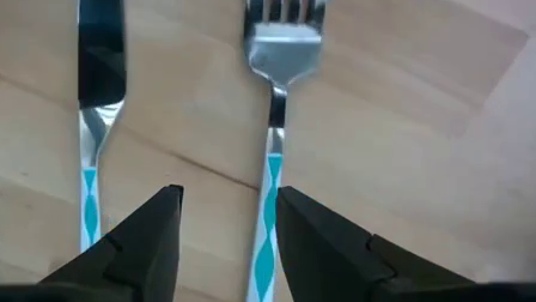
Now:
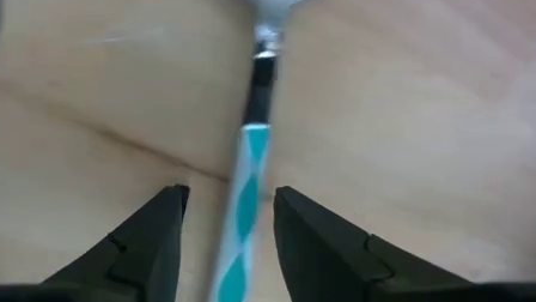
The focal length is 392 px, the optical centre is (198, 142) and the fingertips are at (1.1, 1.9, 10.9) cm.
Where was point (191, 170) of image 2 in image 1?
[237, 183]
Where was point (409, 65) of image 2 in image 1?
[387, 114]
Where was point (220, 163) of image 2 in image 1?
[254, 179]
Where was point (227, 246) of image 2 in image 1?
[259, 236]
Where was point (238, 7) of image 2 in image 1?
[260, 84]
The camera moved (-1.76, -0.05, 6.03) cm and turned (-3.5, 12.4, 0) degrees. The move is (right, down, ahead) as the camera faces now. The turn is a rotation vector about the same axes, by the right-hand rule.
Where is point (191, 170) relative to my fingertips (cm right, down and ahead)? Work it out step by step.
Same point in image 1: (237, 183)
Lens distortion: small
Corrected for the turn = (237, 183) rotated by (3.5, -12.4, 0) degrees = (152, 159)
Parallax in x = 152 - 191 = -39 px
Pixels from centre = 152 - 198 = -46 px
Depth = (focal length * move right - pixels from centre * move ahead) / parallax = (392 * (-1.76) - (-46) * 6.03) / (-39) = (-689.92 - (-277.38)) / (-39) = -412.54 / (-39) = 10.6 cm
Right of the camera = (x - centre x) * depth / focal length = (191 - 198) * 10.6 / 392 = -0.2 cm
Down from the camera = (y - centre y) * depth / focal length = (170 - 142) * 10.6 / 392 = 0.8 cm
From the fingertips = (right, down, depth) - fingertips = (-0.2, 0.8, 10.6) - (1.1, 1.9, 10.9) = (-1.3, -1.1, -0.3) cm
Between the fingers? maybe
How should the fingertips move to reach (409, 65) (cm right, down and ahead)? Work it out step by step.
Same point in image 1: (387, 114)
Lens distortion: small
Corrected for the turn = (387, 114) rotated by (3.5, -12.4, 0) degrees = (292, 93)
Parallax in x = 292 - 409 = -117 px
Pixels from centre = 292 - 198 = 94 px
Depth = (focal length * move right - pixels from centre * move ahead) / parallax = (392 * (-1.76) - 94 * 6.03) / (-117) = (-689.92 - 566.82) / (-117) = -1256.74 / (-117) = 10.7 cm
Right of the camera = (x - centre x) * depth / focal length = (409 - 198) * 10.7 / 392 = 5.8 cm
Down from the camera = (y - centre y) * depth / focal length = (65 - 142) * 10.7 / 392 = -2.1 cm
From the fingertips = (right, down, depth) - fingertips = (5.8, -2.1, 10.7) - (1.1, 1.9, 10.9) = (4.7, -4.0, -0.2) cm
Between the fingers? no
